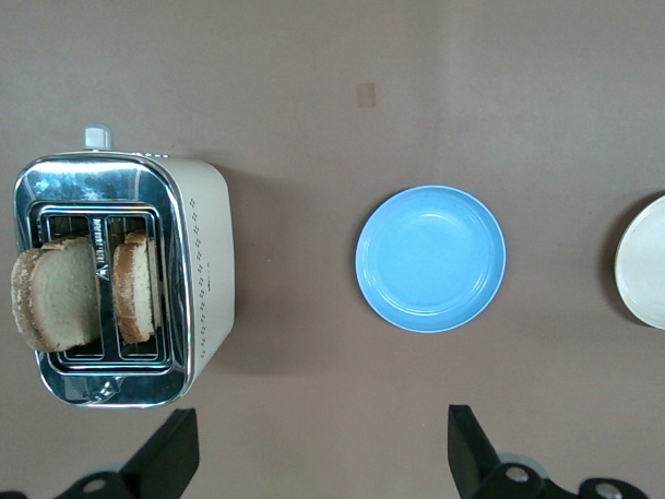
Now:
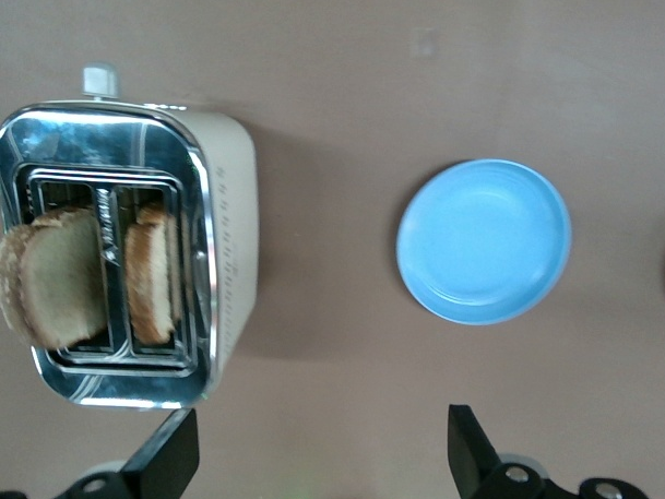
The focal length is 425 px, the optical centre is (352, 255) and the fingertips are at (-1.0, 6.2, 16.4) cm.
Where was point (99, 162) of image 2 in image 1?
[94, 197]
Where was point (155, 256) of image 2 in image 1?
[137, 268]
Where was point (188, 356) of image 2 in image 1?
[167, 357]
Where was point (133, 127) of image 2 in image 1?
[121, 169]
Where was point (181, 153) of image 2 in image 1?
[159, 188]
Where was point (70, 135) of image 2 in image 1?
[72, 178]
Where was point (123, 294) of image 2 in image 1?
[113, 302]
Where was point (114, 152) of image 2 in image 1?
[105, 189]
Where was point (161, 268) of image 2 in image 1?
[142, 280]
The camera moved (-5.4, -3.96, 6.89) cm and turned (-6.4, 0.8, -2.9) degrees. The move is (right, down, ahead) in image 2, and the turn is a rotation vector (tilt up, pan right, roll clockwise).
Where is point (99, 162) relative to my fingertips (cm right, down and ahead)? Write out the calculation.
Match in image 1: (94, 197)
Lens distortion: small
With the camera's turn undone = (94, 197) rotated by (6.4, -0.8, 2.9) degrees = (84, 133)
Shift in y = 133 - 162 = -29 px
Pixels from centre = 133 - 255 = -122 px
Depth = (focal length · move down - pixels from centre · move ahead) / shift = (425 · (-3.96) - (-122) · 6.89) / (-29) = (-1683 - (-840.58)) / (-29) = -842.42 / (-29) = 29.0 cm
Right of the camera ≈ -17.5 cm
Down from the camera ≈ -6.5 cm
From the fingertips = (right, down, depth) - fingertips = (-17.5, -6.5, 29.0) - (-1.0, 6.2, 16.4) = (-16.5, -12.7, 12.6) cm
Would closing now pinch that exact spot? no
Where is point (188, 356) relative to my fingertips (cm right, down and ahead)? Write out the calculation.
Match in image 1: (167, 357)
Lens distortion: small
With the camera's turn undone = (167, 357) rotated by (6.4, -0.8, 2.9) degrees = (160, 299)
Shift in y = 299 - 356 = -57 px
Pixels from centre = 299 - 255 = 44 px
Depth = (focal length · move down - pixels from centre · move ahead) / shift = (425 · (-3.96) - 44 · 6.89) / (-57) = (-1683 - 303.16) / (-57) = -1986.16 / (-57) = 34.8 cm
Right of the camera = (x - centre x) · depth / focal length = (188 - 352) · 34.8 / 425 = -13.4 cm
Down from the camera = (y - centre y) · depth / focal length = (356 - 255) · 34.8 / 425 = 8.3 cm
From the fingertips = (right, down, depth) - fingertips = (-13.4, 8.3, 34.8) - (-1.0, 6.2, 16.4) = (-12.4, 2.1, 18.4) cm
Would closing now pinch that exact spot? no
